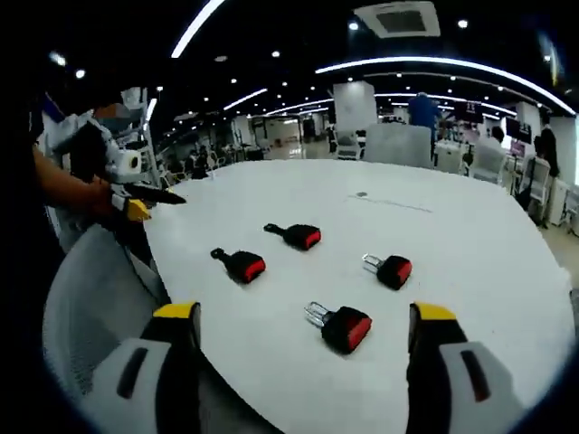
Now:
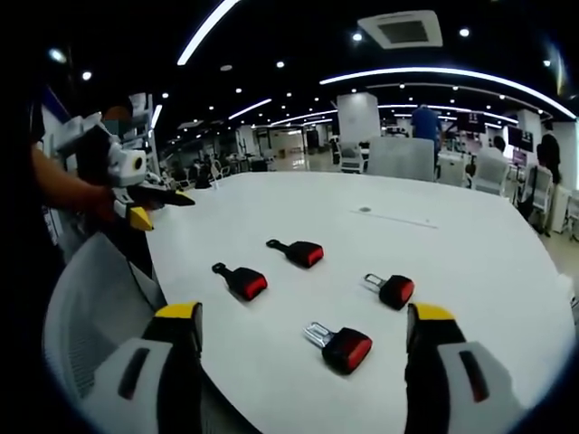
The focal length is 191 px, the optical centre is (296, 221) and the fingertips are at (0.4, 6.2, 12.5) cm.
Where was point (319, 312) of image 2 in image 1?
[317, 292]
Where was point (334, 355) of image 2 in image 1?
[332, 334]
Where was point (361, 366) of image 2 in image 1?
[361, 345]
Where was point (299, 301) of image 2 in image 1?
[297, 283]
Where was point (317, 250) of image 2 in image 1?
[315, 233]
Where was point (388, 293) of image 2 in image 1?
[386, 273]
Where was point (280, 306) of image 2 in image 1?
[278, 287]
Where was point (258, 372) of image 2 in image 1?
[255, 351]
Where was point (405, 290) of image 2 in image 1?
[403, 271]
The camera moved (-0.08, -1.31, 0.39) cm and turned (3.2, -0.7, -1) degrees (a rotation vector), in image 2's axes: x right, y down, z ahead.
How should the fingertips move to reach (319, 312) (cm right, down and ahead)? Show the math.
Same point in image 1: (317, 292)
Lens distortion: small
Corrected for the turn = (317, 292) rotated by (-3.2, 0.7, 1) degrees = (319, 305)
Parallax in y = 305 - 312 = -7 px, too small to triangulate
Depth by eye ~ 26.6 cm
Right of the camera ~ 3.5 cm
Down from the camera ~ 13.9 cm
From the fingertips = (right, down, depth) - fingertips = (3.5, 13.9, 26.6) - (0.4, 6.2, 12.5) = (3.1, 7.7, 14.1) cm
Would the fingertips close on that exact spot? no
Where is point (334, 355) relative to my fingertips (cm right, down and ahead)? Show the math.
Same point in image 1: (332, 334)
Lens distortion: too large to triangulate
Depth by eye ~ 17.4 cm
Right of the camera ~ 4.2 cm
Down from the camera ~ 15.2 cm
From the fingertips = (right, down, depth) - fingertips = (4.2, 15.2, 17.4) - (0.4, 6.2, 12.5) = (3.8, 9.0, 4.9) cm
Would the fingertips close on that exact spot? no
